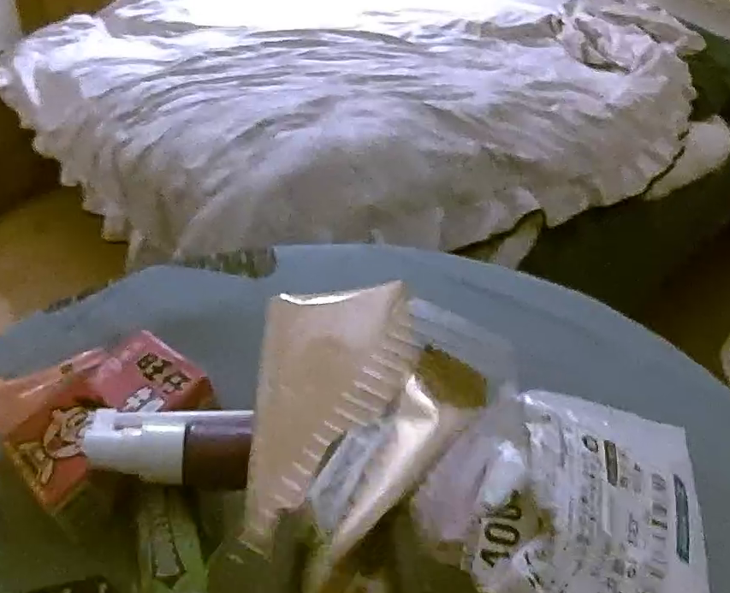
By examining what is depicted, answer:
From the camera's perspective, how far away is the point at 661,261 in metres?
0.887

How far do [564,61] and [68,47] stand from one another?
1.532 m

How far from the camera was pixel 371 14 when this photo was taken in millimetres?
1628

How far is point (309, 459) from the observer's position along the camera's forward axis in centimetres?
15.5

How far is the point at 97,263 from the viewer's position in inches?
50.73

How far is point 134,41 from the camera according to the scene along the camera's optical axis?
4.824ft

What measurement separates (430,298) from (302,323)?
99mm

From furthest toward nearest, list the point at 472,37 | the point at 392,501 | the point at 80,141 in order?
the point at 472,37
the point at 80,141
the point at 392,501

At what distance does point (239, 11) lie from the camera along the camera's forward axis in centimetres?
163.8

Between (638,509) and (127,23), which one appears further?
(127,23)

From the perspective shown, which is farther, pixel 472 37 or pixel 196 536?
pixel 472 37

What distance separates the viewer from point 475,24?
1.427m

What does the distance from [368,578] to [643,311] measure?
3.682 feet

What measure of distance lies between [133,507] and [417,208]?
0.412 metres

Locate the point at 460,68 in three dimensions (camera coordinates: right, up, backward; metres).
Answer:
(0.221, 0.534, -1.137)

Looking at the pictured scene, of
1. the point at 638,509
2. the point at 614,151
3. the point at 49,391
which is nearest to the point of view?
the point at 638,509

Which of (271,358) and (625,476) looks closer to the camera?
(625,476)

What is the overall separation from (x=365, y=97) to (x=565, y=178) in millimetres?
275

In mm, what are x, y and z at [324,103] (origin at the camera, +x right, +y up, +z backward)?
(-50, 262, -681)

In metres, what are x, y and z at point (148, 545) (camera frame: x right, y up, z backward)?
(-0.077, -0.085, -0.160)

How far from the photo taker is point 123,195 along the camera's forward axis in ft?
2.842

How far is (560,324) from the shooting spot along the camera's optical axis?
10.58 inches
